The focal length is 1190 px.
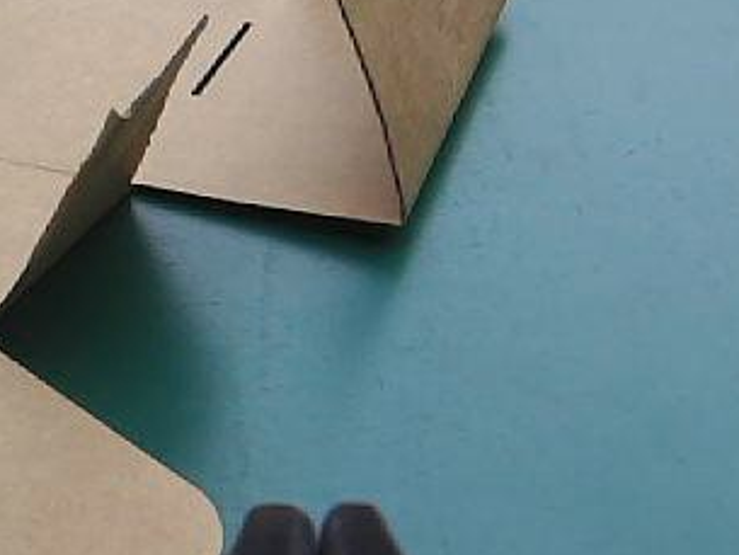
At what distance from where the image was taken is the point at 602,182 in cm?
44.9

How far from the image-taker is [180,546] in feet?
1.028

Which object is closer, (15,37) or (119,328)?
(119,328)

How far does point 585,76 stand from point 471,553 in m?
0.250

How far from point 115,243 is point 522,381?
14.5 centimetres

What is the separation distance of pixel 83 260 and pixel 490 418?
0.146m

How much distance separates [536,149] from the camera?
0.463 metres

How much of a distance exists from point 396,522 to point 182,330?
97mm

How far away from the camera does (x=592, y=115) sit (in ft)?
1.584

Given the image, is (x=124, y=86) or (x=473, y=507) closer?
(x=473, y=507)

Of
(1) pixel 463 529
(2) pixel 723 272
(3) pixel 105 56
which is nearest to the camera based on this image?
(1) pixel 463 529

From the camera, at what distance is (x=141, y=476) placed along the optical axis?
0.330 metres

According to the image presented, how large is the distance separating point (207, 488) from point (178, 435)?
2.1 centimetres

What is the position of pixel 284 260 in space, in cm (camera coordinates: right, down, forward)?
(-2.9, -0.6, 40.5)

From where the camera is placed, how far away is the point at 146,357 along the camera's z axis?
0.367 meters

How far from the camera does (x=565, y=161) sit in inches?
18.02

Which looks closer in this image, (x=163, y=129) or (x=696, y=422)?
(x=696, y=422)

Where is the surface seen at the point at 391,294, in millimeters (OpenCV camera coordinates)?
(7, 6, 396)

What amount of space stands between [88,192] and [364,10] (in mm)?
105

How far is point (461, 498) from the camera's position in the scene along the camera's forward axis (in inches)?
13.16

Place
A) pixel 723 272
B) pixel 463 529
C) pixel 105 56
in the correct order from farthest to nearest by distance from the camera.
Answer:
1. pixel 105 56
2. pixel 723 272
3. pixel 463 529

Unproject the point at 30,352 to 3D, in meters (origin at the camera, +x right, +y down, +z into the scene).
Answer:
(-0.105, 0.023, 0.365)

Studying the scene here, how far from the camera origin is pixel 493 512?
33.1 cm
